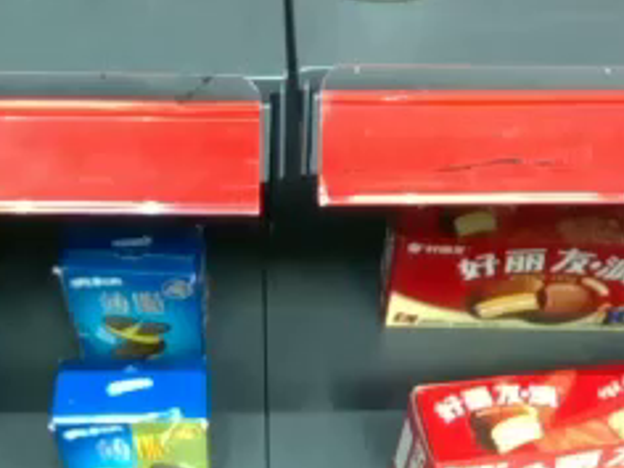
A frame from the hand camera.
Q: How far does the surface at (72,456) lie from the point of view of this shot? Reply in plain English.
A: From where the picture was taken, the surface at (72,456) is about 51.6 centimeters away.
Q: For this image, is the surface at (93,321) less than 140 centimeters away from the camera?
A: Yes
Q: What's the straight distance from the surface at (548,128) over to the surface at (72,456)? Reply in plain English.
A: The Euclidean distance from the surface at (548,128) to the surface at (72,456) measures 35.9 centimeters.
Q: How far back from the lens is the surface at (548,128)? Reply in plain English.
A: In this image, the depth of the surface at (548,128) is roughly 29.7 centimeters.
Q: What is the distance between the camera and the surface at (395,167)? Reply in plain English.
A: From where the picture was taken, the surface at (395,167) is about 30.0 centimeters away.
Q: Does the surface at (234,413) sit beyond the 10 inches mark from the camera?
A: Yes
